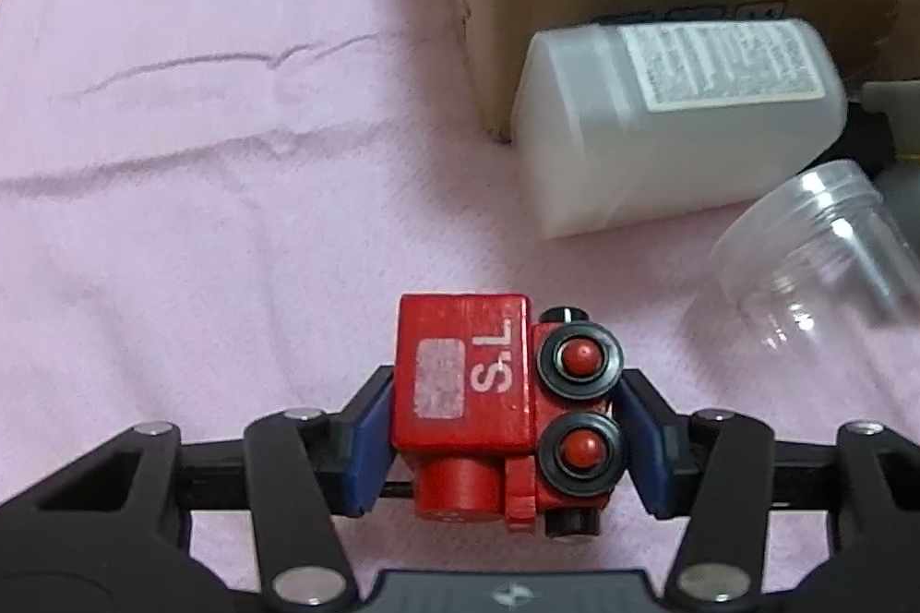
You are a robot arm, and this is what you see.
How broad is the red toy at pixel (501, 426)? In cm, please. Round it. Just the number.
4
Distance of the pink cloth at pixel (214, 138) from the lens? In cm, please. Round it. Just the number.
22
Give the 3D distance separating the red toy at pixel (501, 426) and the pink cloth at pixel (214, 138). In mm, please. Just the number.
157
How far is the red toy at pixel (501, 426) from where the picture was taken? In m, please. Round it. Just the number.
0.12
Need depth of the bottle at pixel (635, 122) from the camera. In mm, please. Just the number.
159
